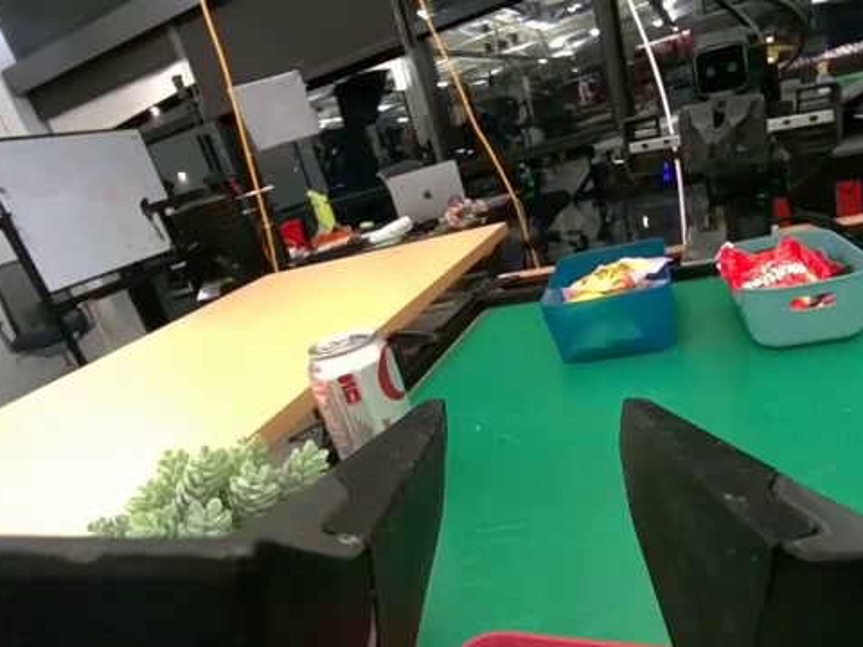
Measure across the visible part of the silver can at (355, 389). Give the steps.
Physical size ≈ 6.2 cm
Edge pixels: (319, 404), (397, 373)
Size in the image = √((397 - 319)² + (404 - 373)²) = 84 px
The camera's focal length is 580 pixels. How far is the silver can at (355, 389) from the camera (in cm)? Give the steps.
Distance from the camera = focal length × physical size / size in the image = 580 × 6.2 / 84 = 42.8 cm
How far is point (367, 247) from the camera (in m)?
2.162
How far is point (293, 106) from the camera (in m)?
2.587
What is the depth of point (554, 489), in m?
0.404
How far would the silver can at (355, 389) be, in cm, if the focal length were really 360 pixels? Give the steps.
Distance from the camera = focal length × physical size / size in the image = 360 × 6.2 / 84 = 26.6 cm
